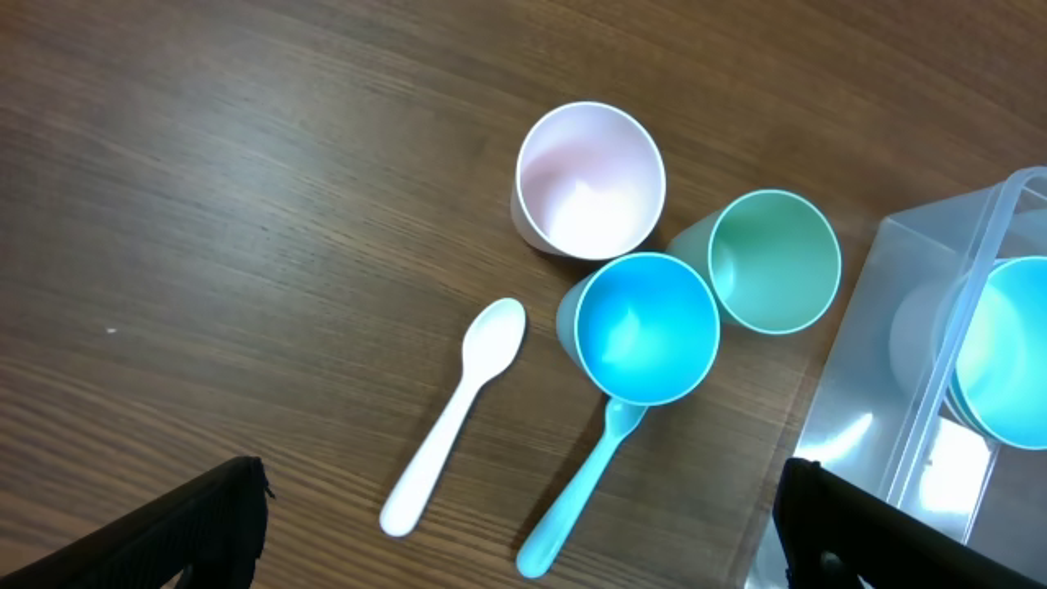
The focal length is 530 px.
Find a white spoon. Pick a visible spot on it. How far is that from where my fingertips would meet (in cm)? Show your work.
Where the fingertips would meet: at (519, 484), depth ≈ 9.5 cm
White spoon: at (496, 329), depth ≈ 32.7 cm
Ahead = object depth − fingertip depth = 32.7 − 9.5 = 23.2 cm
Right of the fingertips ≈ -1.6 cm
Down from the fingertips ≈ -1.3 cm
Total distance = √(ahead² + right² + down²) = √(23.2² + (-1.6)² + (-1.3)²) = 23.3 cm
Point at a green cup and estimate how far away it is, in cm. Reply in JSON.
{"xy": [761, 247], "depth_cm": 33.2}
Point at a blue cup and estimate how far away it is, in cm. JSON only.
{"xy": [638, 316], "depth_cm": 33.4}
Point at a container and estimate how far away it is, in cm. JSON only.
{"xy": [885, 436], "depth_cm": 29.3}
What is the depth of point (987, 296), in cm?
36.8
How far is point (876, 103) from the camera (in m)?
0.385
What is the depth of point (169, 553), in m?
0.070
